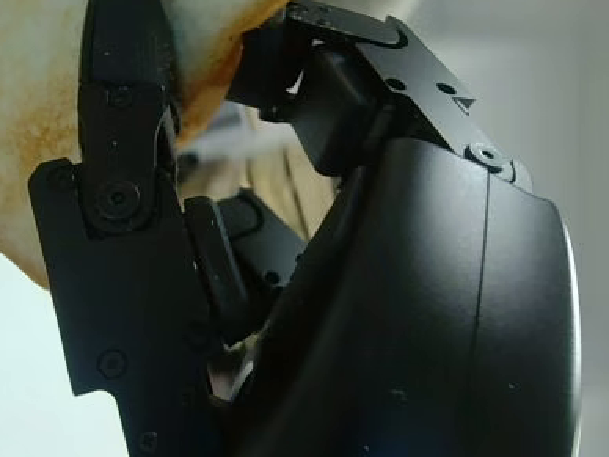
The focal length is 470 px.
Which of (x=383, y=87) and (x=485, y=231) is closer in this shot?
(x=485, y=231)

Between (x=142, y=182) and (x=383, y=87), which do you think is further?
(x=383, y=87)

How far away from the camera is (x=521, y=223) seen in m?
0.077

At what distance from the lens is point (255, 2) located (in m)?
0.105

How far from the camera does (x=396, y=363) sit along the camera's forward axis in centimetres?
5.8

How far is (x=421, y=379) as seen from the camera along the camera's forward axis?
58mm

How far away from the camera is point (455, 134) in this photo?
9.3 cm

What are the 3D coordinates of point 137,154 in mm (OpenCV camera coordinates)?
(-28, -12, 77)

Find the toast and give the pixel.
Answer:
[54,27]

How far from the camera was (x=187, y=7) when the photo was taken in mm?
105

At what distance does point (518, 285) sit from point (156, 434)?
0.055m

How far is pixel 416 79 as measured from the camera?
103 millimetres

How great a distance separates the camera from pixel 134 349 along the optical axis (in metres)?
0.068

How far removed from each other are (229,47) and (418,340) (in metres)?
0.078

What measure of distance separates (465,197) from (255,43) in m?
0.060

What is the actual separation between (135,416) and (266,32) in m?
0.084

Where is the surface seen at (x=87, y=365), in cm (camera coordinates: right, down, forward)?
(-3.3, 2.1, 6.7)
